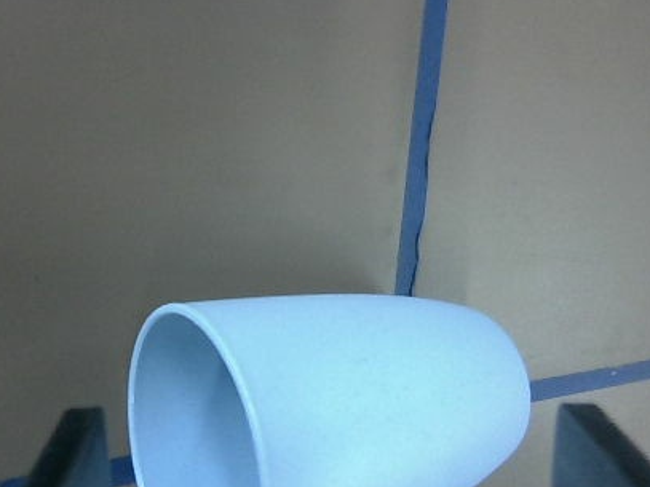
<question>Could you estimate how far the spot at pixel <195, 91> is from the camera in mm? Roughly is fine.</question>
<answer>around 219 mm</answer>
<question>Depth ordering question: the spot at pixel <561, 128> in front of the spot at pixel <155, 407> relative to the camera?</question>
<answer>no</answer>
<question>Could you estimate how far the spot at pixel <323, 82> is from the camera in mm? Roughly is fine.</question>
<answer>around 241 mm</answer>
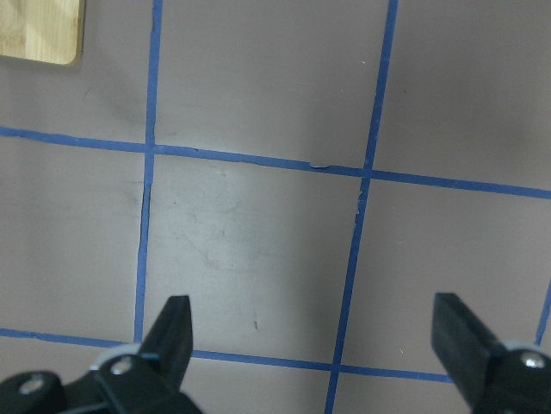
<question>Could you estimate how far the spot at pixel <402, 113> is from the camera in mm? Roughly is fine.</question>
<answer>around 432 mm</answer>
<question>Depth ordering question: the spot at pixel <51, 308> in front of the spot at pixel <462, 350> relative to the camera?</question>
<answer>no</answer>
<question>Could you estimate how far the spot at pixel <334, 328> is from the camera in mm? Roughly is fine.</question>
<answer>around 476 mm</answer>
